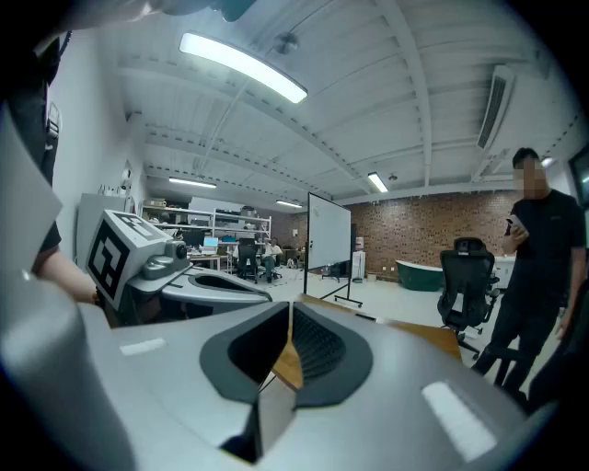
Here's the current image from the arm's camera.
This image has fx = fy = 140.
From where the picture was taken, point (324, 238) is about 1.81 metres away.
In this photo, of point (381, 287) and point (262, 190), the one closer to the camera is point (381, 287).
Point (166, 197) sits 3.92 metres from the camera.
The estimated depth of point (381, 188) from the camera is 3.06 metres.
